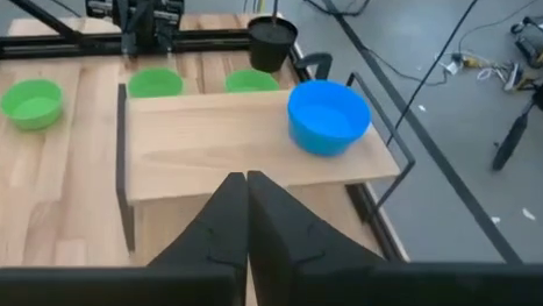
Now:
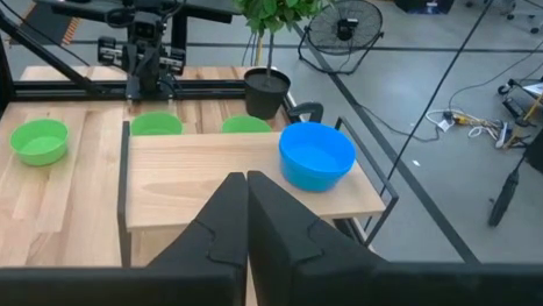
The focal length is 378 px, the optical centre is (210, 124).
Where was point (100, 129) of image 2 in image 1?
[96, 88]
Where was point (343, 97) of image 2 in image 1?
[349, 40]
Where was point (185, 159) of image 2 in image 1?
[187, 124]
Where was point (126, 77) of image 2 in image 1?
[120, 30]
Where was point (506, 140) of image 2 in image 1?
[516, 82]
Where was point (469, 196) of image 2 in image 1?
[474, 140]
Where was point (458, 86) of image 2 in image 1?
[470, 26]
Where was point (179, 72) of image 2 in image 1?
[176, 25]
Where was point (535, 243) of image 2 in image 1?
[537, 186]
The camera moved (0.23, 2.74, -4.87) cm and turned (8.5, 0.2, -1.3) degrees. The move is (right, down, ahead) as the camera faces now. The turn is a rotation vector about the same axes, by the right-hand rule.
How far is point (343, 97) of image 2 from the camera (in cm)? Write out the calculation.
Match in image 1: (349, 40)
Lens distortion: small
With the camera's turn undone = (349, 40) rotated by (-8.5, -0.2, 1.3) degrees = (346, 101)
Disparity in y = 101 - 97 = 4 px, too small to triangulate
Depth ≈ 266.1 cm
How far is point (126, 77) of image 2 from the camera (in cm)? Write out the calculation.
Match in image 1: (120, 30)
Lens distortion: small
With the camera's turn undone = (120, 30) rotated by (-8.5, -0.2, 1.3) degrees = (122, 86)
Disparity in y = 86 - 77 = 9 px, too small to triangulate
Depth ≈ 107.6 cm
